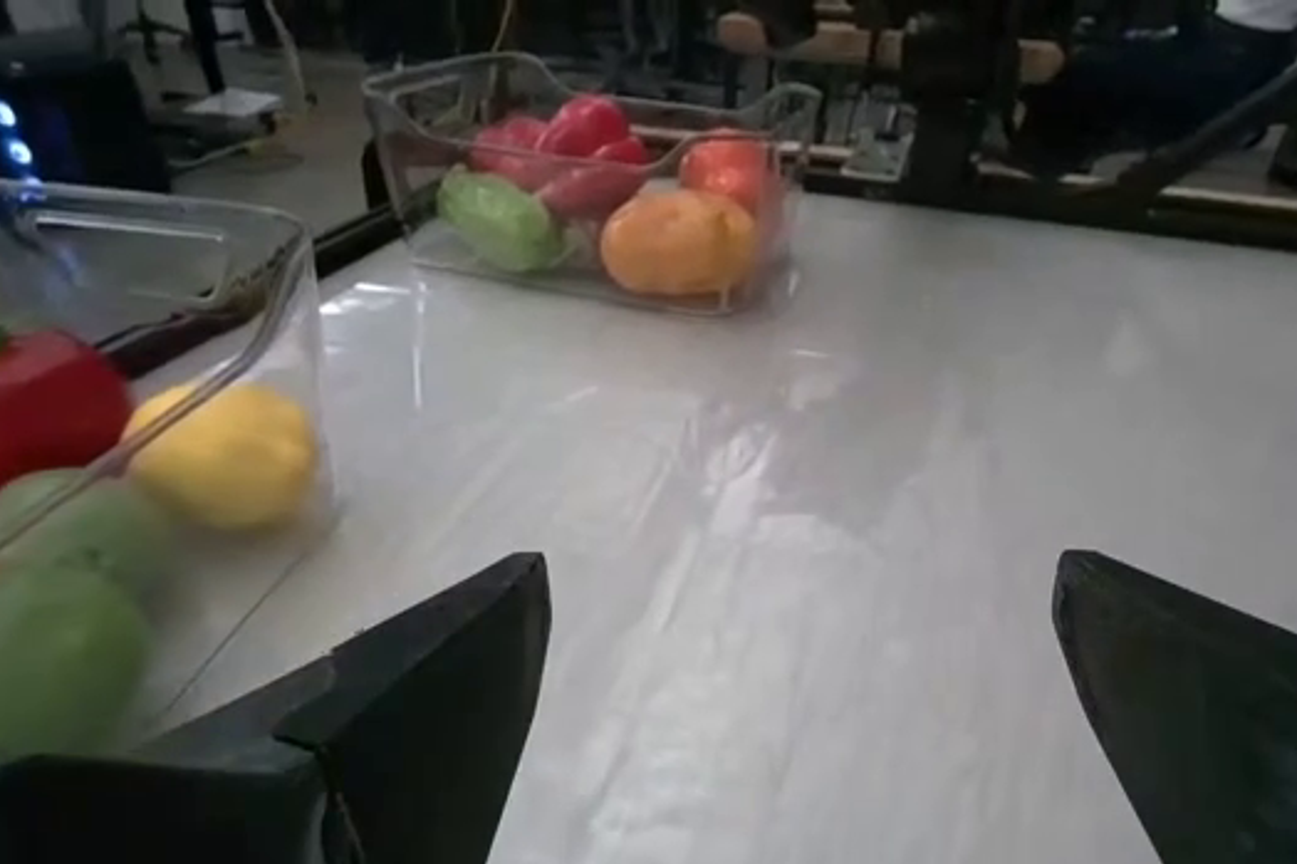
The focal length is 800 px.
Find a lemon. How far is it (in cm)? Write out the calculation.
Position in the image: (228, 466)
Edge pixels: (191, 519), (281, 395)
Span in the image = sqrt((281 - 191)^2 + (519 - 395)^2) = 153 px
True span: about 5.1 cm
Depth = focal length * true span / span in the image = 800 * 5.1 / 153 = 26.7 cm
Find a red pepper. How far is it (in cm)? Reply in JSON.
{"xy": [30, 397], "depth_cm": 25.7}
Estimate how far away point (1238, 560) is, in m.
0.316
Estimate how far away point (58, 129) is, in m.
2.607
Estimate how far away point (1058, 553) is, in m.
0.314
